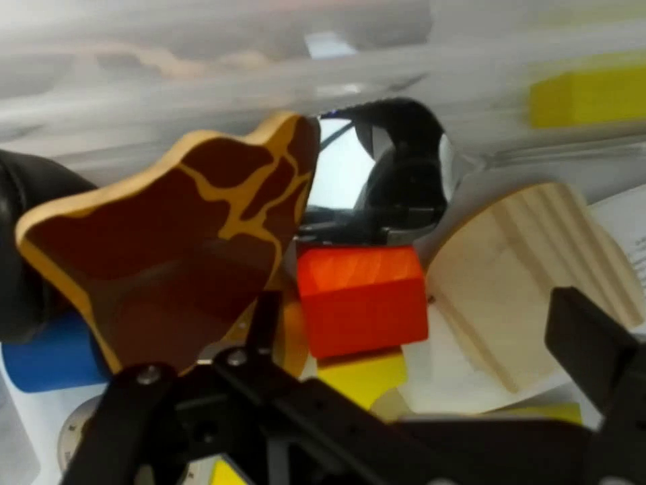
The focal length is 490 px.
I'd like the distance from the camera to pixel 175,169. About 12.9 cm.
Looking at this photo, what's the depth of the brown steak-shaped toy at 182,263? About 14.1 cm.
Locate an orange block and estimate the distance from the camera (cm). 363,310, 16.6 cm
